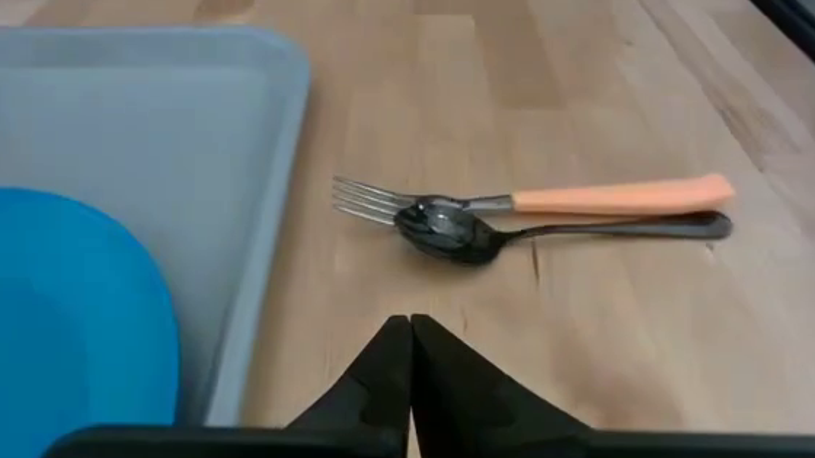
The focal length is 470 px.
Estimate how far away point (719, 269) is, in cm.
24.5
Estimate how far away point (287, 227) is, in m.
0.260
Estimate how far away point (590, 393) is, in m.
0.201
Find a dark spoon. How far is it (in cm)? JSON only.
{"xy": [443, 230], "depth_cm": 23.4}
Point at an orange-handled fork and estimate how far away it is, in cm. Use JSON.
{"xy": [664, 197], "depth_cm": 25.5}
